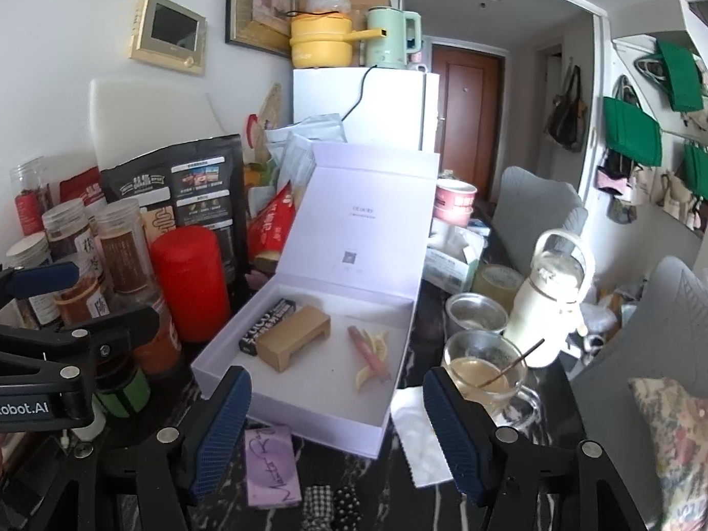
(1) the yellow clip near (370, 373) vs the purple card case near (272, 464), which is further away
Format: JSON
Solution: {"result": "yellow clip"}
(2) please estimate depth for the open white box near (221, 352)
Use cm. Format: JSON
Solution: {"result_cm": 38.1}
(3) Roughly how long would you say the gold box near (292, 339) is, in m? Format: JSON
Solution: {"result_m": 0.108}
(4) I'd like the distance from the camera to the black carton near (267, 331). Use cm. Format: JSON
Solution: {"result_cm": 40.5}
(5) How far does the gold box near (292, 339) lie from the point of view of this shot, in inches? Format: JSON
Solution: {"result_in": 15.5}
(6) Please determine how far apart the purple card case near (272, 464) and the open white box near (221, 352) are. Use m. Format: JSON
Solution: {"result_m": 0.165}
